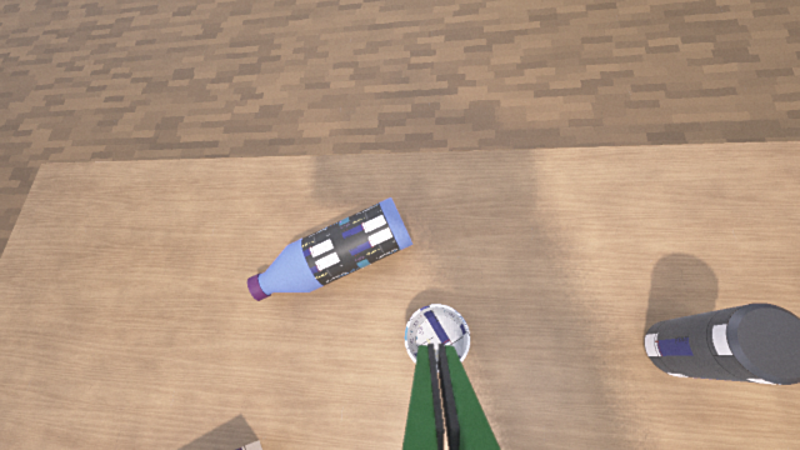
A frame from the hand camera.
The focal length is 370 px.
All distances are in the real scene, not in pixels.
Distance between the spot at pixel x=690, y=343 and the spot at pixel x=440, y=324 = 8.7 inches
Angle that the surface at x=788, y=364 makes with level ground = 0 degrees
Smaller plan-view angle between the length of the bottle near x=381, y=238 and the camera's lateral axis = 23 degrees
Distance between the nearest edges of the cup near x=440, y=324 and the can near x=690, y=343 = 6.8 inches
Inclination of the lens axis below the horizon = 68 degrees
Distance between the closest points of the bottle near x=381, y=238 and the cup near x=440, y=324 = 2.9 inches
